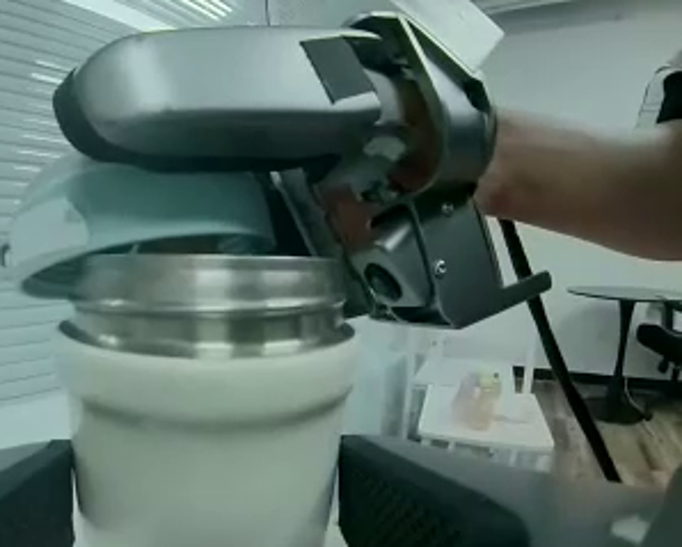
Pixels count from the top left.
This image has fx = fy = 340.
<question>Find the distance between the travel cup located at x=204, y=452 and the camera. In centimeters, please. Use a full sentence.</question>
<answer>The travel cup located at x=204, y=452 is at a depth of 5.5 centimeters.</answer>
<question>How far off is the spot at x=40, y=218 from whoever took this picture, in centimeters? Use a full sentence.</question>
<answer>The spot at x=40, y=218 is at a depth of 6.0 centimeters.</answer>
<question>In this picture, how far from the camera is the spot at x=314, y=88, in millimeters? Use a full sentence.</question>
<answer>Measured from the camera, the spot at x=314, y=88 is 81 millimeters away.</answer>
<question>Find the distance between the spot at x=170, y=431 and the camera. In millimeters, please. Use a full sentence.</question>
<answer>In camera coordinates, the spot at x=170, y=431 has a depth of 53 millimeters.</answer>
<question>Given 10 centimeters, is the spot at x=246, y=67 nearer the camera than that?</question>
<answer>Yep.</answer>
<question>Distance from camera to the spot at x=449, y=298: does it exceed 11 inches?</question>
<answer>Nope.</answer>
